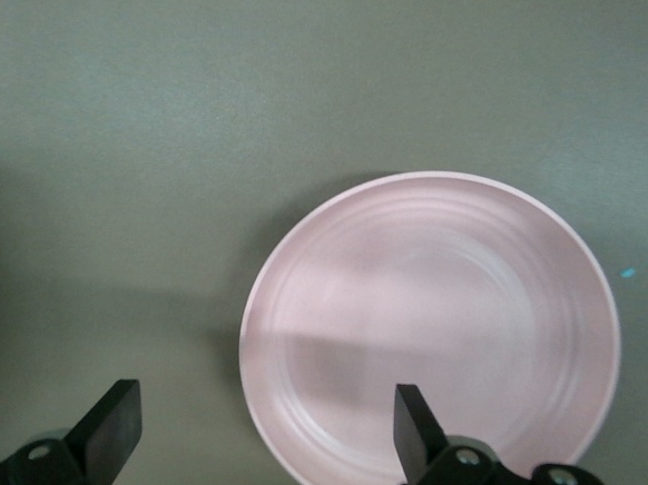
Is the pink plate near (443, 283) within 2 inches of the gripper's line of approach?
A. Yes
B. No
B

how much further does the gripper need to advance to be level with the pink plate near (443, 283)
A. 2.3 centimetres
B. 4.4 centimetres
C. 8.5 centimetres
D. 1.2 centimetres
C

